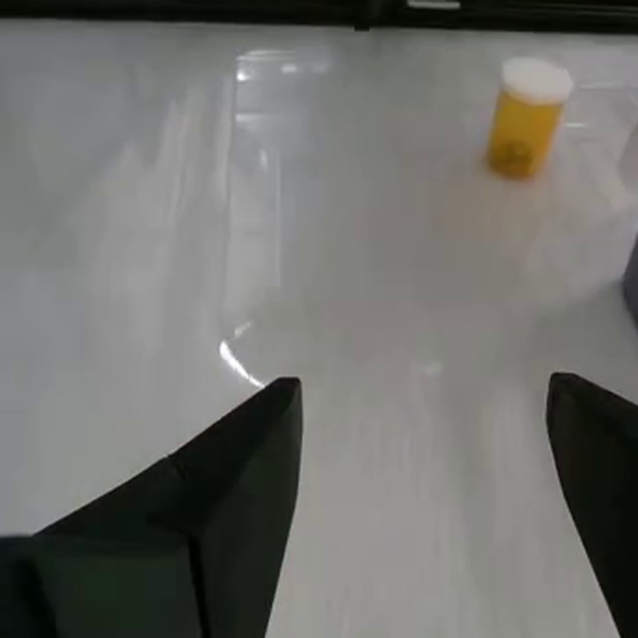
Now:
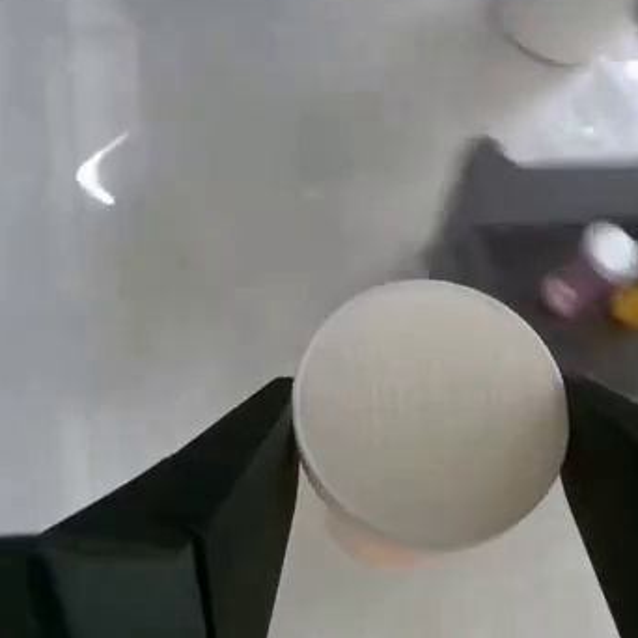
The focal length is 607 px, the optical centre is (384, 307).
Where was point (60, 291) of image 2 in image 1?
[284, 303]
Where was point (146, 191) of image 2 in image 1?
[356, 231]
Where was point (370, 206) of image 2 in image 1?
[559, 247]
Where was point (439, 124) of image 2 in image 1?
[615, 186]
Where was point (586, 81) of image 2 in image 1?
out of view
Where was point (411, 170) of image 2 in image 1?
[594, 221]
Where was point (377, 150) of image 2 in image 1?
[560, 205]
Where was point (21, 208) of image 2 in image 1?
[253, 240]
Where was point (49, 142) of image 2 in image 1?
[277, 196]
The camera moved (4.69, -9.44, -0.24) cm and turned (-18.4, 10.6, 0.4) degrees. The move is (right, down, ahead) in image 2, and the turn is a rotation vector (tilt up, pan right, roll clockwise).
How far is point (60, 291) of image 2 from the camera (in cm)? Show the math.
Match in image 1: (284, 303)
Lens distortion: small
Without the rotation = (284, 303) rotated by (18.4, -10.6, -0.4) degrees = (152, 96)
Parallax in y = 96 − 291 = -195 px
Pixels from centre = 96 − 307 = -211 px
Depth = (focal length × move down − pixels from centre × move ahead) / parallax = (607 × (-9.44) − (-211) × (-0.24)) / (-195) = (-5730.08 − 50.64) / (-195) = -5780.72 / (-195) = 29.6 cm
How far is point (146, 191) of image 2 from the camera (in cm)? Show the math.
Match in image 1: (356, 231)
Lens distortion: small
Without the rotation = (356, 231) rotated by (18.4, -10.6, -0.4) degrees = (230, 12)
Parallax in y = 12 − 191 = -179 px
Pixels from centre = 12 − 307 = -295 px
Depth = (focal length × move down − pixels from centre × move ahead) / parallax = (607 × (-9.44) − (-295) × (-0.24)) / (-179) = (-5730.08 − 70.8) / (-179) = -5800.88 / (-179) = 32.4 cm
